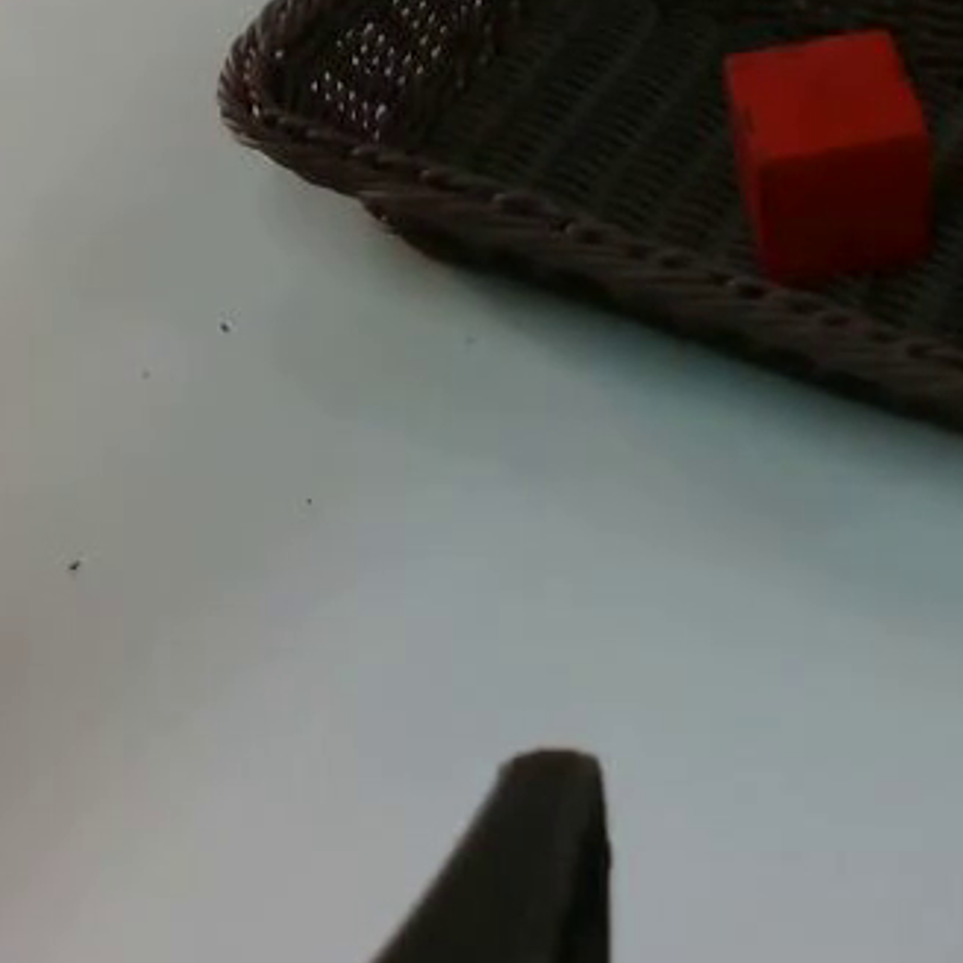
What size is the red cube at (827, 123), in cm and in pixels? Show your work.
Actual size ≈ 7.0 cm
Opposite edges: (811, 39), (856, 275)
Apparent size = √((856 - 811)² + (275 - 39)²) = 240 px
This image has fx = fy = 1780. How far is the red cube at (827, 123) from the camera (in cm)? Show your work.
Distance from the camera = focal length × actual size / apparent size = 1780 × 7.0 / 240 = 51.9 cm
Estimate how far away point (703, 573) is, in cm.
47.7
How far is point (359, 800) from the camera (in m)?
0.439
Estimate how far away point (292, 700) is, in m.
0.460
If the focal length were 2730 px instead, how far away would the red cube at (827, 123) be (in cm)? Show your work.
Distance from the camera = focal length × actual size / apparent size = 2730 × 7.0 / 240 = 79.6 cm
